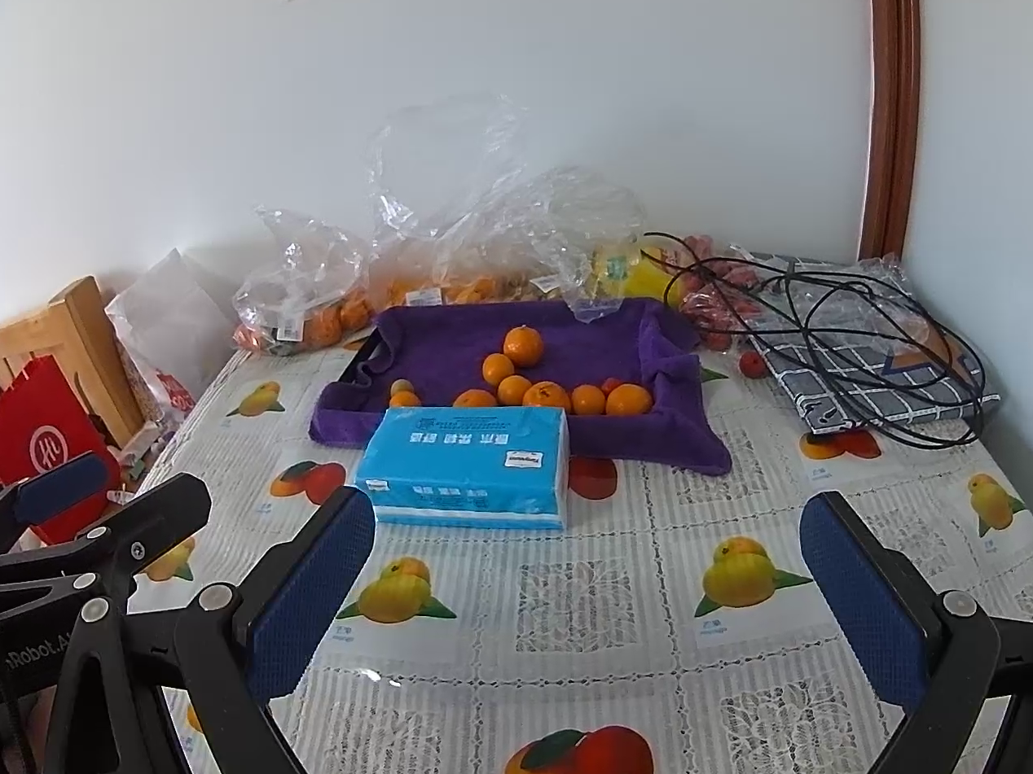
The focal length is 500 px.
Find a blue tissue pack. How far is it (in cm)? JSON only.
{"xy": [485, 469], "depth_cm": 33.9}
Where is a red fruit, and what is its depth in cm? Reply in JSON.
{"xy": [752, 365], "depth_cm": 49.4}
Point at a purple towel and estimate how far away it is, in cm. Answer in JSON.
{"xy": [436, 347], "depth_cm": 57.4}
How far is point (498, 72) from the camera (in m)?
0.572
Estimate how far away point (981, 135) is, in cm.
42.2
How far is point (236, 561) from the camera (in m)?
0.321
